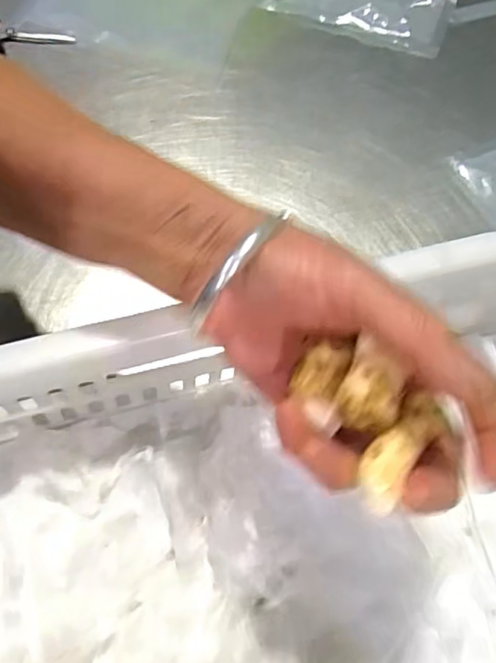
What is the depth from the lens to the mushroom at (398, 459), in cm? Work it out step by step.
Edges: (437, 398), (366, 502)
Real size parallel to the image plane ≈ 4.5 cm
Apparent size = √((437 - 366)² + (502 - 398)²) = 126 px
Focal length ≈ 580 px
Depth = focal length × real size / apparent size = 580 × 4.5 / 126 = 20.7 cm
